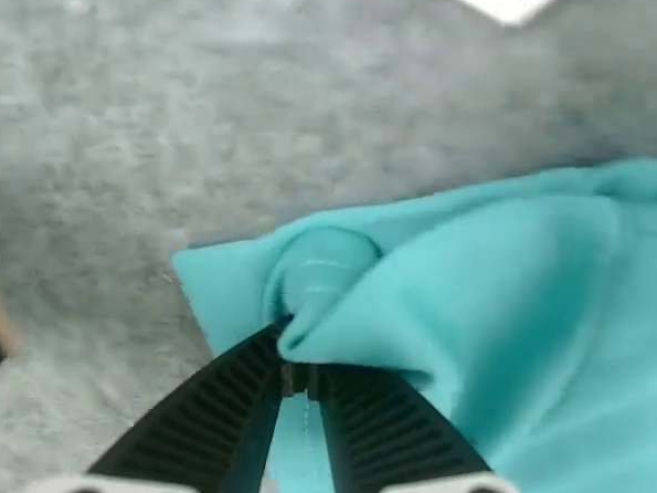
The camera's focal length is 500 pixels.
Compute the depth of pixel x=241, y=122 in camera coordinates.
9.7 centimeters.

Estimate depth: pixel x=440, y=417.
9.4 centimeters.

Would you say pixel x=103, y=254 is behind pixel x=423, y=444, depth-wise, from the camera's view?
Yes.

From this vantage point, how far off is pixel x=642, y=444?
12.4 centimeters.

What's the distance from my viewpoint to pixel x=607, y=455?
12.6 centimeters.

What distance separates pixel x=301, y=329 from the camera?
10.9 centimeters.

